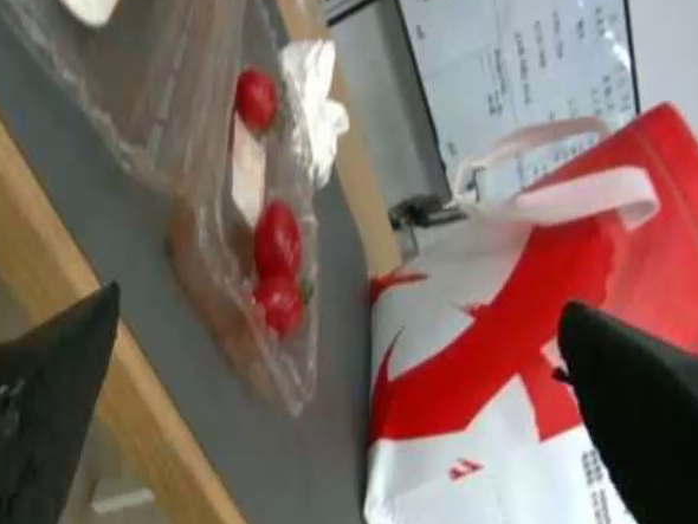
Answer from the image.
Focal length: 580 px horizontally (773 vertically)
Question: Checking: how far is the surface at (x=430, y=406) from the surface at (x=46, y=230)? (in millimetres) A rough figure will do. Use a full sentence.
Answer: Going straight from the surface at (x=430, y=406) to the surface at (x=46, y=230) covers 298 mm.

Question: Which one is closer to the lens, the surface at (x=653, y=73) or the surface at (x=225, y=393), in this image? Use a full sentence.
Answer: Comparing the surface at (x=653, y=73) with the surface at (x=225, y=393), the nearer to the camera is the surface at (x=225, y=393).

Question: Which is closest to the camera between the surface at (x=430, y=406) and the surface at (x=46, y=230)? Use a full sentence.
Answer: Between the surface at (x=430, y=406) and the surface at (x=46, y=230), the lens is nearest to the surface at (x=46, y=230).

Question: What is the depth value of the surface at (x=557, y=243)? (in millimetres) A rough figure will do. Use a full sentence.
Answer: Judging by eye, the surface at (x=557, y=243) is 433 mm from the camera.

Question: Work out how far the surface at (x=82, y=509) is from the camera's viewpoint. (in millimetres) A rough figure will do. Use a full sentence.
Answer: Relative to the camera, the surface at (x=82, y=509) sits at a depth of 1156 mm.

